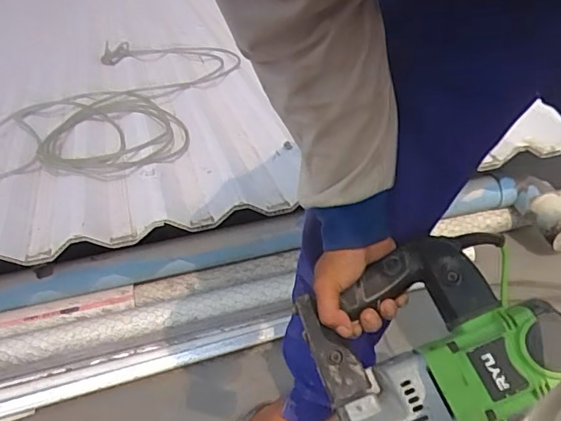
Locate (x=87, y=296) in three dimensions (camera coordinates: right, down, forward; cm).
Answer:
(-46.2, 20.6, 119.3)

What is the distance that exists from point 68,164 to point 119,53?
2.672 ft

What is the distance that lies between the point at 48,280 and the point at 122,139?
407 mm

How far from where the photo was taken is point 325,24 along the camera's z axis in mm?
424

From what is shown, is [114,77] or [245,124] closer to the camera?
[245,124]

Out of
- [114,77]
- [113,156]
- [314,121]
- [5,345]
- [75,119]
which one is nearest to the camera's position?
[314,121]

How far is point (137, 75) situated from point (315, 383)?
1.307 metres

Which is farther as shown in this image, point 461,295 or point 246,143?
point 246,143

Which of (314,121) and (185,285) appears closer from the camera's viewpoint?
(314,121)

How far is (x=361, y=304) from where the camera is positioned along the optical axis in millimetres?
551

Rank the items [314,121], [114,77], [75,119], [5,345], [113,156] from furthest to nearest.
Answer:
[114,77] → [75,119] → [113,156] → [5,345] → [314,121]

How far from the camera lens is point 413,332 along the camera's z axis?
105.4 cm

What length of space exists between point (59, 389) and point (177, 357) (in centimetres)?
24.7

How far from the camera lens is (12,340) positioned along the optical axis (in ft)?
3.555

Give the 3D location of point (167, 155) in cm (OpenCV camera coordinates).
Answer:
(-27.4, -13.5, 122.1)

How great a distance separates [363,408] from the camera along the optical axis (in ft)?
1.630

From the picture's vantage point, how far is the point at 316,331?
21.07 inches

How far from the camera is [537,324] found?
1.631ft

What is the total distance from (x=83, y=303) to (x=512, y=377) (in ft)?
3.177

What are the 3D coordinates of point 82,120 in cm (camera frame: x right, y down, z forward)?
(-55.3, -25.1, 139.1)

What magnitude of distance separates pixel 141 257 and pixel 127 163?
0.233 m

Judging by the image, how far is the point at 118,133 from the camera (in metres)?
1.340

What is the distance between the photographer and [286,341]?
0.830 metres
